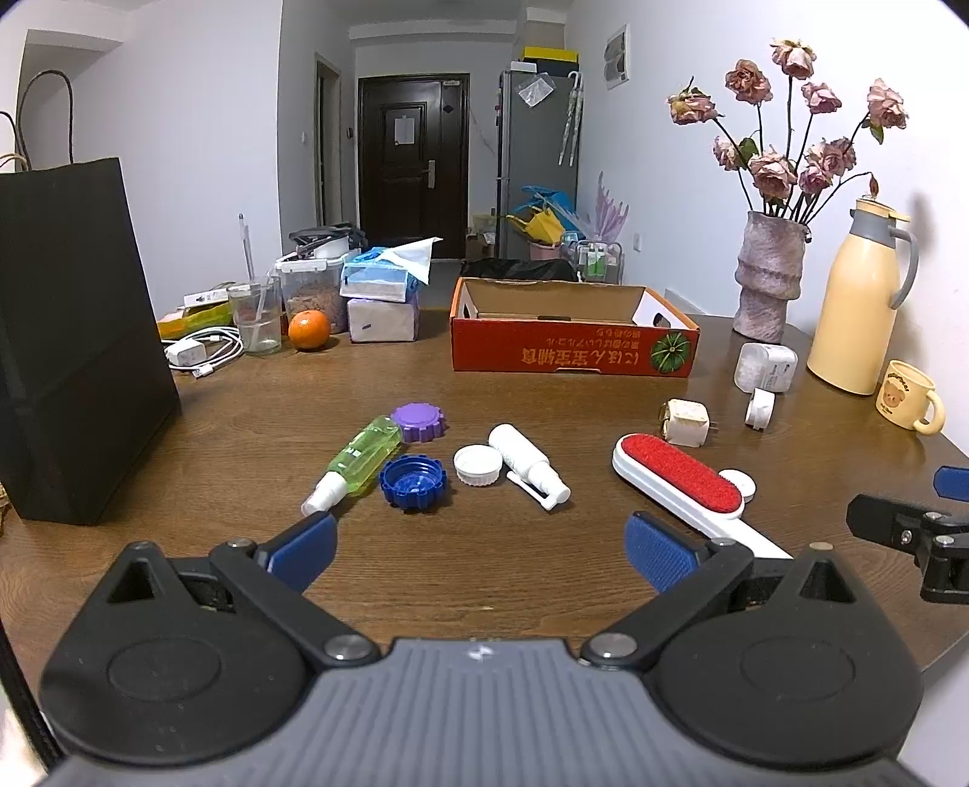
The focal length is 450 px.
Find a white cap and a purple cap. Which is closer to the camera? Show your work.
White cap: pixel (477, 464), depth ~ 38.6 cm
Purple cap: pixel (418, 422), depth ~ 43.9 cm
Compare the depths: 38.6 < 43.9
Closer: white cap
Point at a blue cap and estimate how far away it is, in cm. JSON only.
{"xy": [413, 483], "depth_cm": 37.6}
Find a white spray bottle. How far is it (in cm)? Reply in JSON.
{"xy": [527, 464], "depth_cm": 37.5}
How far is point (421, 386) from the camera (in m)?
0.55
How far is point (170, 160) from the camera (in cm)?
216.5
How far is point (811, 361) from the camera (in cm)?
63.0
